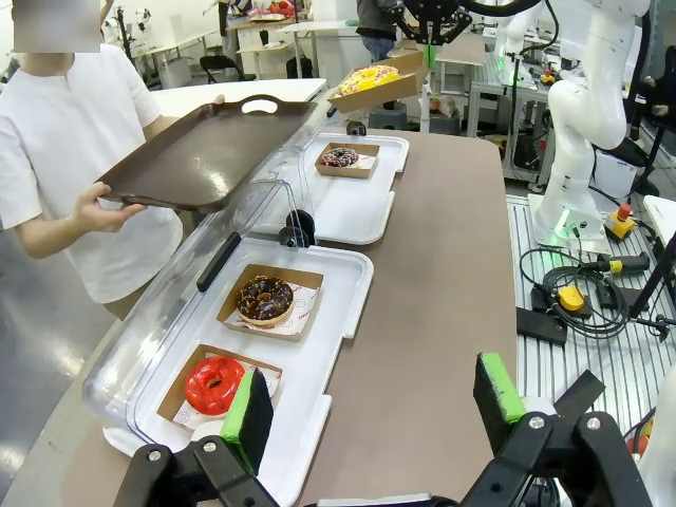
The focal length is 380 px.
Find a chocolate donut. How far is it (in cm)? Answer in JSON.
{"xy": [339, 157], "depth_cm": 95.1}
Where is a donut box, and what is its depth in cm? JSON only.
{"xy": [367, 152], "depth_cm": 101.3}
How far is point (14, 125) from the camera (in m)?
0.438
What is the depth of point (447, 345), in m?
0.574
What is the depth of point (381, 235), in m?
0.731
